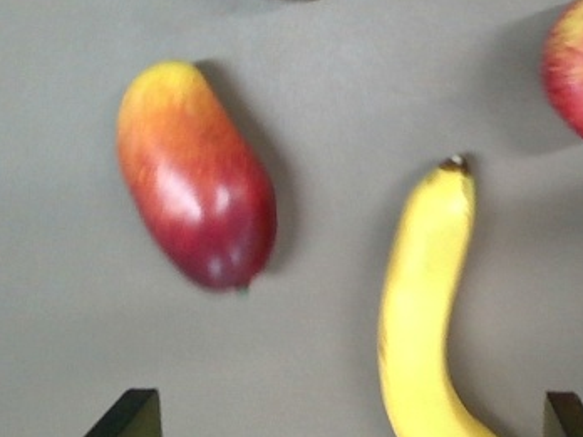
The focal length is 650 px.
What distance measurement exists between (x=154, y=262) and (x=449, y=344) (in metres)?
0.179

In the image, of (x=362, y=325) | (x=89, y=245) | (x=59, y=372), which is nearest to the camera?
(x=362, y=325)

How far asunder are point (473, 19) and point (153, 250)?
8.87 inches

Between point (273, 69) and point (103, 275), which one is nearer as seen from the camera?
point (273, 69)

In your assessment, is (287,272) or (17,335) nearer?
(287,272)

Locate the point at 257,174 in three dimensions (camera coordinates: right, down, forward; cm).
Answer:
(-1.6, -2.2, 33.3)

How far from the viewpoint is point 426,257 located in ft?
1.059

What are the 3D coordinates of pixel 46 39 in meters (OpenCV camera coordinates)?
(-0.137, -0.101, 0.384)

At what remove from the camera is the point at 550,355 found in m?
0.353

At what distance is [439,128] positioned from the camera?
339mm

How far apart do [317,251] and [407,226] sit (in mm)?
65

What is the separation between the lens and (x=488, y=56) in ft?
1.059

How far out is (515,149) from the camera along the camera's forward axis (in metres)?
0.331

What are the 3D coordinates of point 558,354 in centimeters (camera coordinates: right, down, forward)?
(15.0, 7.7, 35.2)

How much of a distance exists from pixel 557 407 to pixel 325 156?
24.0cm

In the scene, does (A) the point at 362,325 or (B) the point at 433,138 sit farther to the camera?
(A) the point at 362,325

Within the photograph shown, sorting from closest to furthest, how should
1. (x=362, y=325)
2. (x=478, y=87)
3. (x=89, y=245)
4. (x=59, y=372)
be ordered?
(x=478, y=87)
(x=362, y=325)
(x=89, y=245)
(x=59, y=372)

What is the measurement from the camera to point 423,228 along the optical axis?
0.321 m

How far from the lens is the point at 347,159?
35.6 cm

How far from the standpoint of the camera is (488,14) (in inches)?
12.51

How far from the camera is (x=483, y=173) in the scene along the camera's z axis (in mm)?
338

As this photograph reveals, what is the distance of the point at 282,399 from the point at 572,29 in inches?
10.54

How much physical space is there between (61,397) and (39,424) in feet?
0.085
